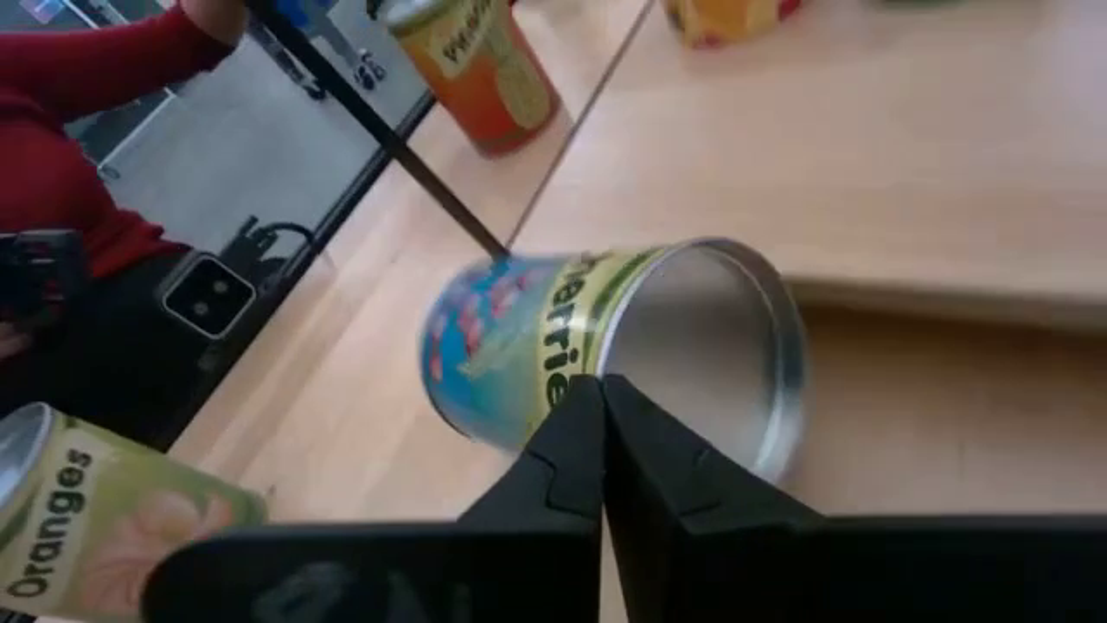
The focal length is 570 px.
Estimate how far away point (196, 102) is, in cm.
304.6
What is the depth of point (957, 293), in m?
0.130
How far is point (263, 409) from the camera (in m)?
0.322
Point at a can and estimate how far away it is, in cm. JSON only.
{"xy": [675, 317], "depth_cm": 14.2}
